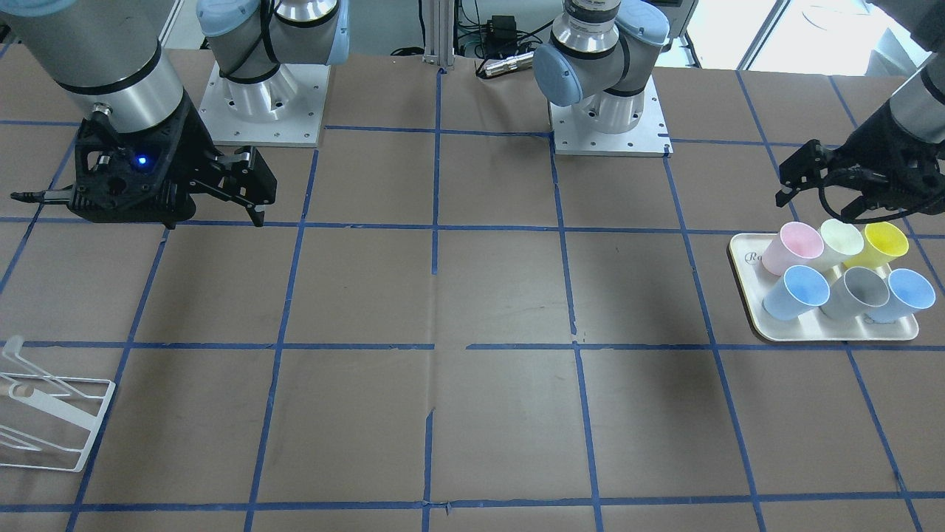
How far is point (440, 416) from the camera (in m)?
0.797
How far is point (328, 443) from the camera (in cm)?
77.0
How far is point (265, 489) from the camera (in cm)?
73.5
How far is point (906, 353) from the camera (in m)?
0.882
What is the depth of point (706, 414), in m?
0.820
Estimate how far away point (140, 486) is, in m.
0.721
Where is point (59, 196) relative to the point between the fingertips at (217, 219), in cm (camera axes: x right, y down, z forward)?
-2.9, 0.0, -17.7
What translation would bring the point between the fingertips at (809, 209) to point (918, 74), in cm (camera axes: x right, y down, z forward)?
-1.1, -11.0, -18.0
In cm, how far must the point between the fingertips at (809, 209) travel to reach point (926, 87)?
21.6
